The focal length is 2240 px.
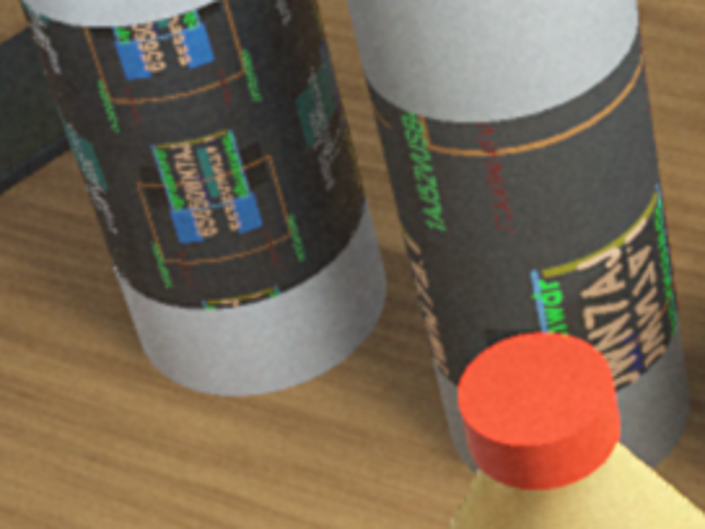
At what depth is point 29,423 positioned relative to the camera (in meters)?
0.755

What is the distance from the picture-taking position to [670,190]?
0.780 m

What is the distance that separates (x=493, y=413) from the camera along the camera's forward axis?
0.435 metres

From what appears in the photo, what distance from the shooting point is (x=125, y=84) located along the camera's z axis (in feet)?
2.162

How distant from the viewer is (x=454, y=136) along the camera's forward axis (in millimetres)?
593

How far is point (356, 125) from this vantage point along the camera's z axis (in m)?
0.840

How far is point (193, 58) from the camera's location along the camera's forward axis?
653 mm
